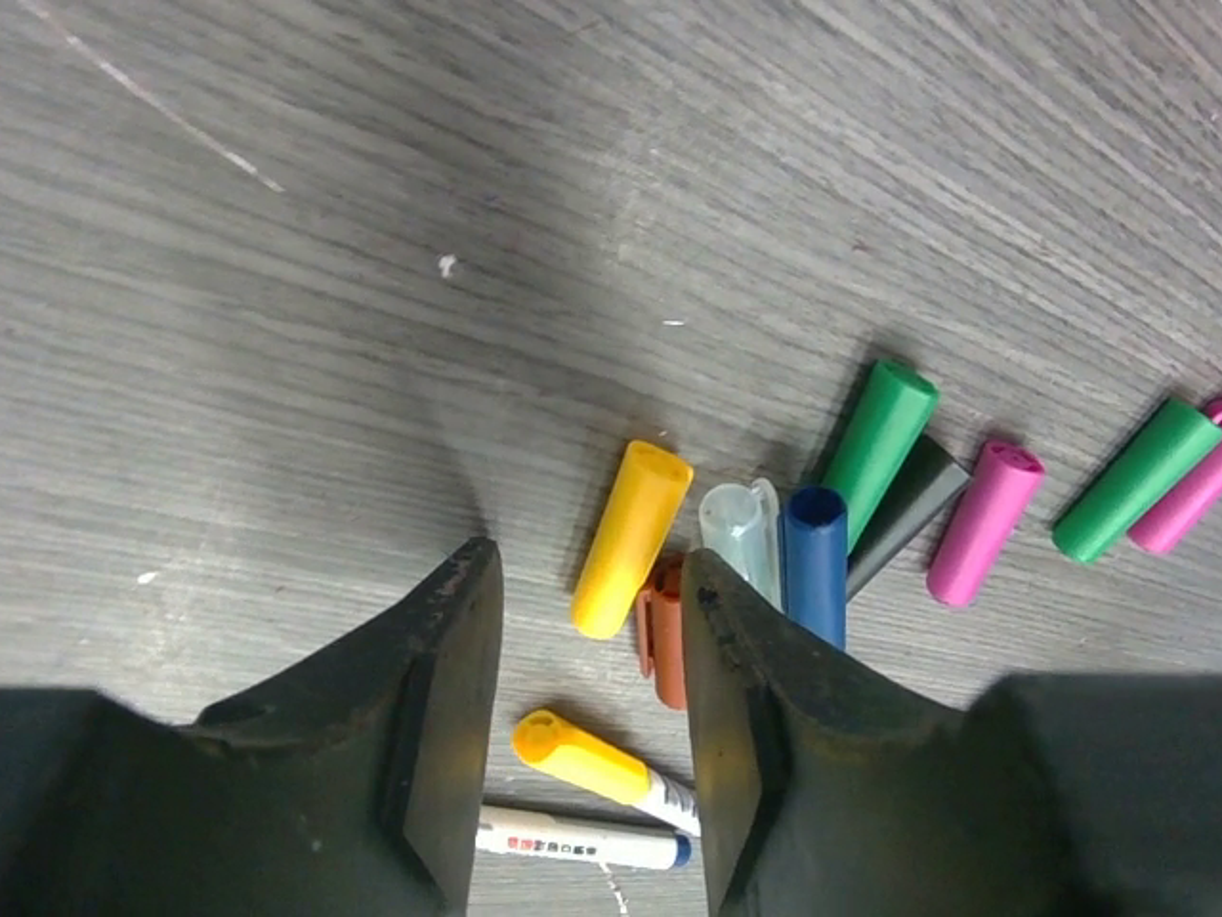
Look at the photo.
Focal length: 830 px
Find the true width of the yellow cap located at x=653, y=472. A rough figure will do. ~1 centimeter.
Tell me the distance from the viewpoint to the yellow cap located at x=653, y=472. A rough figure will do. ~13 centimeters.
